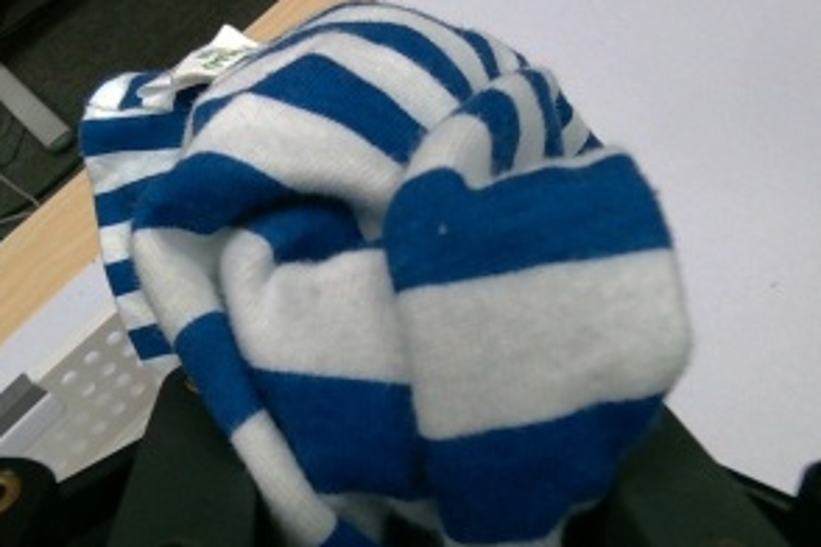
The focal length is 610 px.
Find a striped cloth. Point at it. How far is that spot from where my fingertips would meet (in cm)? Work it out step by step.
Where the fingertips would meet: pixel (378, 319), depth ≈ 11.4 cm
Striped cloth: pixel (439, 283), depth ≈ 5.5 cm
Ahead = object depth - fingertip depth = 5.5 - 11.4 = -5.9 cm
Right of the fingertips ≈ 0.1 cm
Down from the fingertips ≈ -0.7 cm
Distance = √(ahead² + right² + down²) = √((-5.9)² + 0.1² + (-0.7)²) = 5.9 cm
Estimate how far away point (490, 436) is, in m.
0.06
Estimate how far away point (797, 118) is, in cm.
37.4
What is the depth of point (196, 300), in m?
0.07
